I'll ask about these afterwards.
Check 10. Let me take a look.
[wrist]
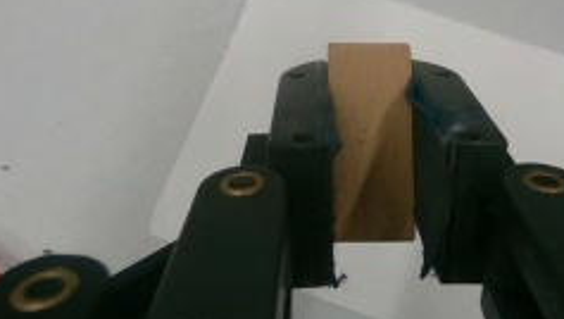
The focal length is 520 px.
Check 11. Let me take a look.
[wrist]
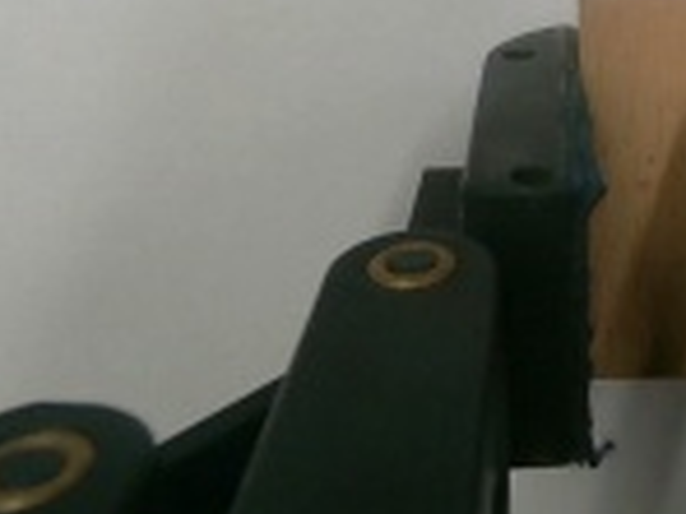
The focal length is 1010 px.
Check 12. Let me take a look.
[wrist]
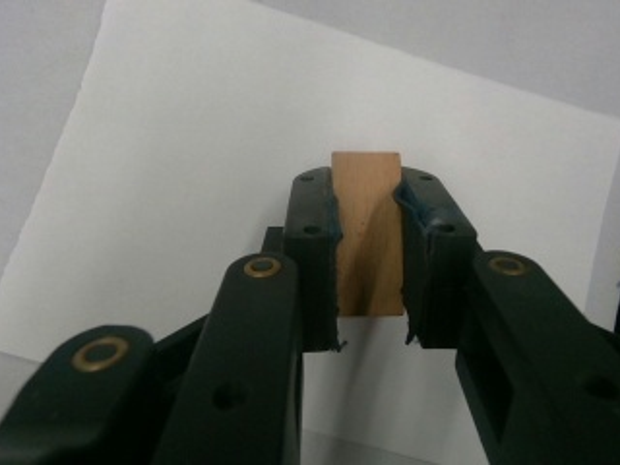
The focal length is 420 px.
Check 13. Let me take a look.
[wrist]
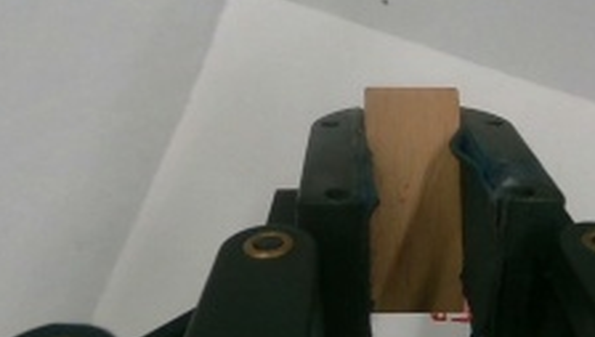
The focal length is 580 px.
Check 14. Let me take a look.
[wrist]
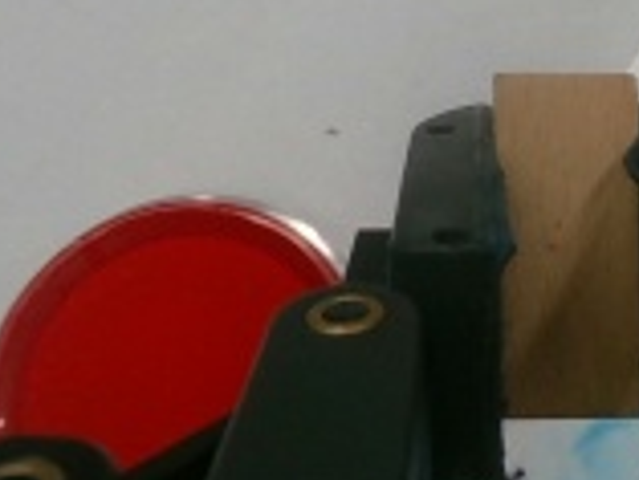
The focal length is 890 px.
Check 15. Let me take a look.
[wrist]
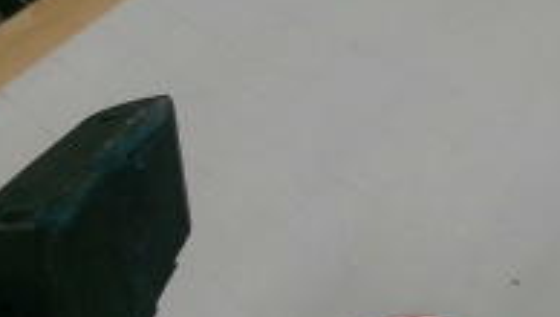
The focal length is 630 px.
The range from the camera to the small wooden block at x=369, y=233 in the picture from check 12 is 3.9 inches.
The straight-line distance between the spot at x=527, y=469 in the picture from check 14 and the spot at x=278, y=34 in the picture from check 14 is 4.6 inches.
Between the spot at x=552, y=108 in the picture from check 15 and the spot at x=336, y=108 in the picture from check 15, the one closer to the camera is the spot at x=552, y=108 in the picture from check 15.
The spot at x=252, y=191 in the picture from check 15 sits 10.2 inches from the camera.
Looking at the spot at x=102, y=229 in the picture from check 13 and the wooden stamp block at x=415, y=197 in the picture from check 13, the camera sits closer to the wooden stamp block at x=415, y=197 in the picture from check 13.
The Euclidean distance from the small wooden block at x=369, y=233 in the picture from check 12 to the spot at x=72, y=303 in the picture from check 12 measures 3.0 inches.
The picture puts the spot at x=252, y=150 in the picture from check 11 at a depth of 4.7 inches.
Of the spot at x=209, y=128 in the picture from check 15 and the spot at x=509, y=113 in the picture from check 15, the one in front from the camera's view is the spot at x=509, y=113 in the picture from check 15.
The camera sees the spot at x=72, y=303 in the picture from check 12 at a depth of 4.3 inches.
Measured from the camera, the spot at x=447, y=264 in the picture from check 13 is 3.9 inches away.
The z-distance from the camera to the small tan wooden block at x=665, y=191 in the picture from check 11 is 3.8 inches.
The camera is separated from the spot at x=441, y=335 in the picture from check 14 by 3.2 inches.
